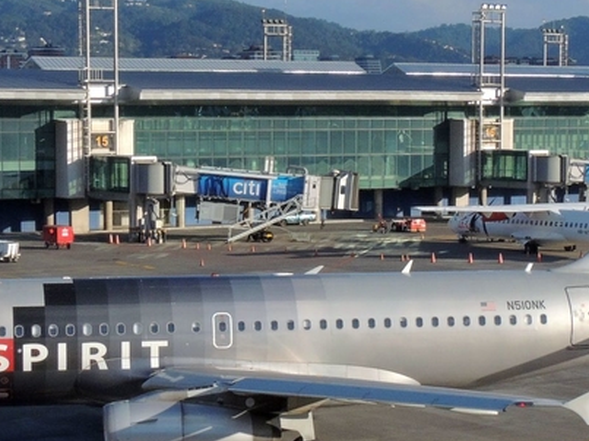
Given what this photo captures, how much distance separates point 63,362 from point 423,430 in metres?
11.5

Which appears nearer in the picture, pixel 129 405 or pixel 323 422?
pixel 129 405

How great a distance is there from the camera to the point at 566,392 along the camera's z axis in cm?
4987

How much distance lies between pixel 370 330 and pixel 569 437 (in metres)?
7.21

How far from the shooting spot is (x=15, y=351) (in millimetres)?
38051

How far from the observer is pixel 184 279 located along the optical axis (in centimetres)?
4058

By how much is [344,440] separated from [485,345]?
200 inches

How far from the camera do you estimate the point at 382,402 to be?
110ft

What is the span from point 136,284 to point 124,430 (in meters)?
6.83

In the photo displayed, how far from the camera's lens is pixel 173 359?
38.7 metres

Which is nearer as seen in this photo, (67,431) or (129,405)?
(129,405)

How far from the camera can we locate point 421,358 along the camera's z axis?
40.0 m

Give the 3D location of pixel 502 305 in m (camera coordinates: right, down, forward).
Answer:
(5.99, 2.48, 40.46)

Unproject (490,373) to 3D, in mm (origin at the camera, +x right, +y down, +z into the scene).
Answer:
(5714, 4459, 40780)

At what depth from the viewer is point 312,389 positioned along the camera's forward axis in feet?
113

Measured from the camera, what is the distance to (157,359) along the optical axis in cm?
3863

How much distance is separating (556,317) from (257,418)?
33.2 ft

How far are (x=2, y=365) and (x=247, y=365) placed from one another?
266 inches

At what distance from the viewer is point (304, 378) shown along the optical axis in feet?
121

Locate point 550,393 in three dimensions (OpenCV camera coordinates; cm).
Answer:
(904, 613, 4942)
